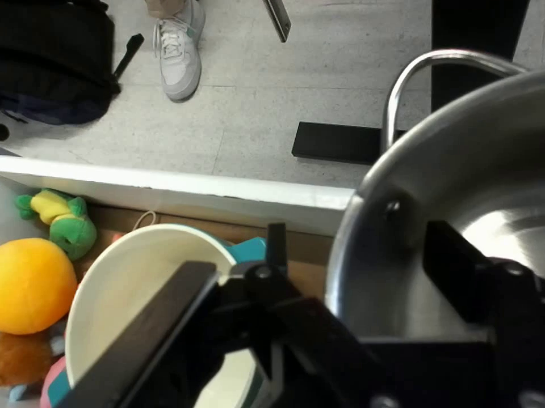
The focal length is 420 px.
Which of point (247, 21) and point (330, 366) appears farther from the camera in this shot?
point (247, 21)

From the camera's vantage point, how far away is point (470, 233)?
0.170 meters

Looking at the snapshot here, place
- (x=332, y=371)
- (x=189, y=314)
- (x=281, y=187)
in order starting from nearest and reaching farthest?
(x=332, y=371), (x=189, y=314), (x=281, y=187)

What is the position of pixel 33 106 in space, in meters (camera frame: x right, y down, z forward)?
(-0.572, -0.235, 1.033)

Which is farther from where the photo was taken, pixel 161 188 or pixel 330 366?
pixel 161 188

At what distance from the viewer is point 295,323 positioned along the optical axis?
3.60 inches

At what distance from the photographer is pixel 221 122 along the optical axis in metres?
0.978

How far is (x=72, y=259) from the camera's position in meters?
0.321

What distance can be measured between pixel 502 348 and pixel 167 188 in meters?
0.198

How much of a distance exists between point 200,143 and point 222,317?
900 millimetres

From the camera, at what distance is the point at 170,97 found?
1010 millimetres

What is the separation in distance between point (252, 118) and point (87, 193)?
0.679m

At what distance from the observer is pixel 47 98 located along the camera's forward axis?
100.5 centimetres

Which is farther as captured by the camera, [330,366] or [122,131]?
[122,131]

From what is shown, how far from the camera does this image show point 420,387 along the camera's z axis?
80 mm

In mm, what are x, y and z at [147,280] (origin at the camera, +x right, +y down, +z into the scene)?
(-86, 53, 292)

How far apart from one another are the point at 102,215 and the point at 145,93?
82.8 cm

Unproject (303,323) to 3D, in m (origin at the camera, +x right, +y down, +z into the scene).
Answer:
(0.007, 0.026, 0.091)

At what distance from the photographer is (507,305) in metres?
0.097

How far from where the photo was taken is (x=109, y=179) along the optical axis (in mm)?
261

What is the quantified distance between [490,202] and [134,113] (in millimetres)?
1039

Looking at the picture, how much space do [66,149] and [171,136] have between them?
31.9 cm

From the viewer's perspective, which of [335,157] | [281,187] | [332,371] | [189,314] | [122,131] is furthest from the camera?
[122,131]
